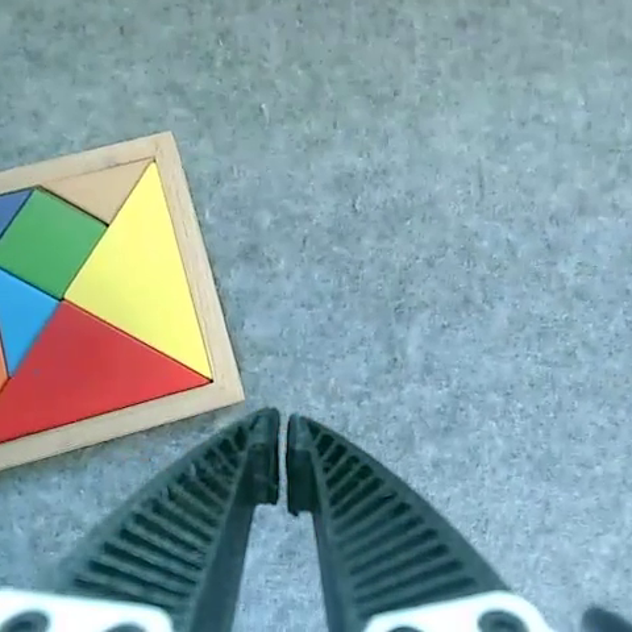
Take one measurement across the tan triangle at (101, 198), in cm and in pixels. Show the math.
Real size ≈ 2.3 cm
Edges: (96, 172), (107, 222)
Size in the image = √((107 − 96)² + (222 − 172)²) = 51 px
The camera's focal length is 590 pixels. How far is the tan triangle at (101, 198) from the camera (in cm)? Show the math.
Depth = focal length × real size / size in the image = 590 × 2.3 / 51 = 26.6 cm
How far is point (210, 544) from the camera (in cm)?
9.0
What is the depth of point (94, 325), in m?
0.24
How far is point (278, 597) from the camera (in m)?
0.23
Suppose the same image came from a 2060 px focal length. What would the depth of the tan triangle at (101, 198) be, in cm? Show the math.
Depth = focal length × real size / size in the image = 2060 × 2.3 / 51 = 92.9 cm
